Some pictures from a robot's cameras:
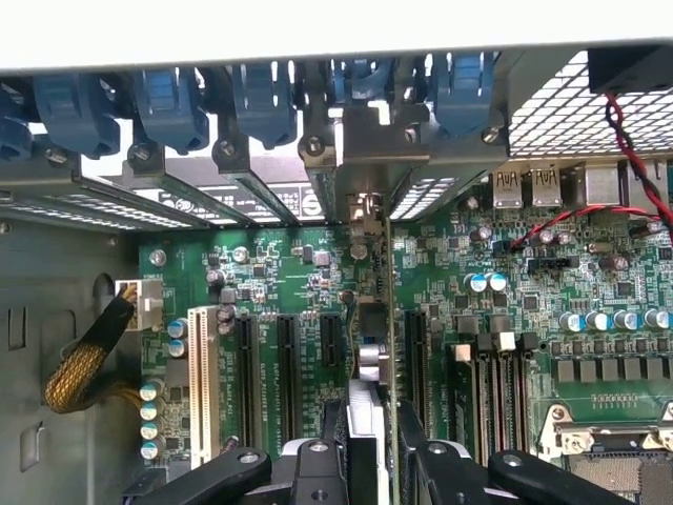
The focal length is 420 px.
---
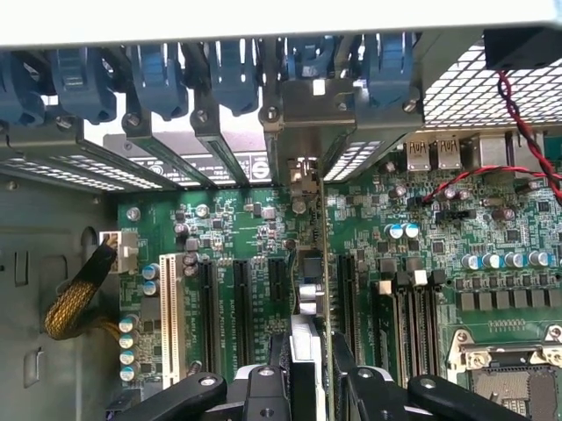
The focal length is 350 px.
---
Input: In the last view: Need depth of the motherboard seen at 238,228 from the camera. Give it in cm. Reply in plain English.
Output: That's 21.0 cm.
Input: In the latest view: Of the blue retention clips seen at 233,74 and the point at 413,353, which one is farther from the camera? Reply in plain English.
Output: The point at 413,353 is more distant.
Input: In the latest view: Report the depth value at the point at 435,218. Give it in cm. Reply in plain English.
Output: About 20.9 cm from the camera.
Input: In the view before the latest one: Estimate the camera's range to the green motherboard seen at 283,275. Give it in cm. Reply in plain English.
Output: That's 20.6 cm.
